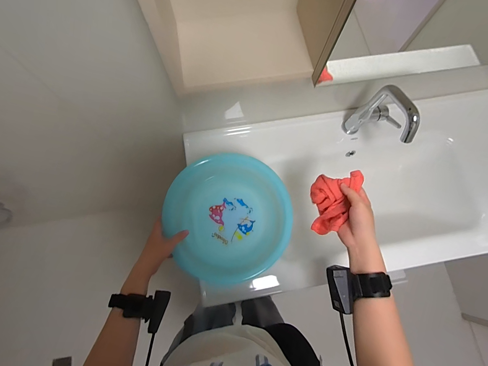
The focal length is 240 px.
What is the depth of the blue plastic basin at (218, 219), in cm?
60.2
